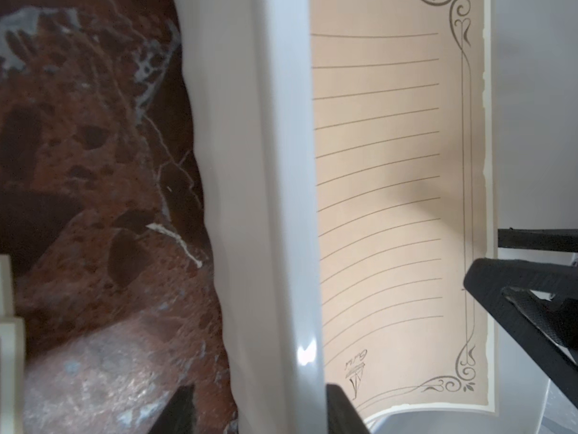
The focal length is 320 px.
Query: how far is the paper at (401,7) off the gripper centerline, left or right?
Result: right by 7.2 cm
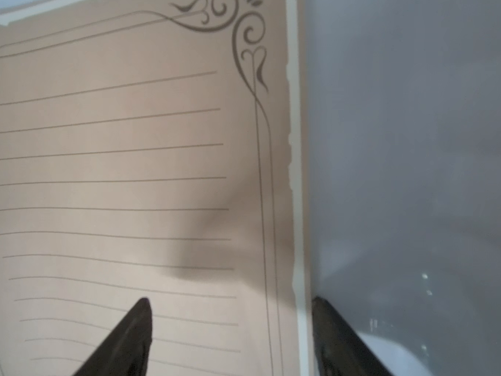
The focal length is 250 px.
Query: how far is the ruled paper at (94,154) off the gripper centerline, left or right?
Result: left by 5.8 cm
